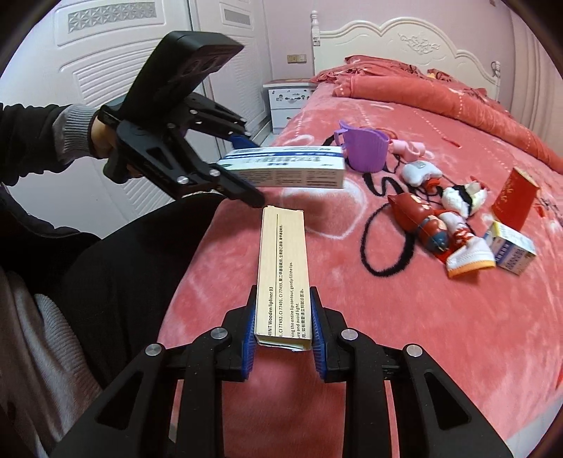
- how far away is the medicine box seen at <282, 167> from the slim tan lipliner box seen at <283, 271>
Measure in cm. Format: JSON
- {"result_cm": 8.3}
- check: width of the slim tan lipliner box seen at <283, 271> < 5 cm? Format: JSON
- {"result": true}
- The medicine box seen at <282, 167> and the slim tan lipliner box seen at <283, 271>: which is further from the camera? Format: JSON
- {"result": "medicine box"}
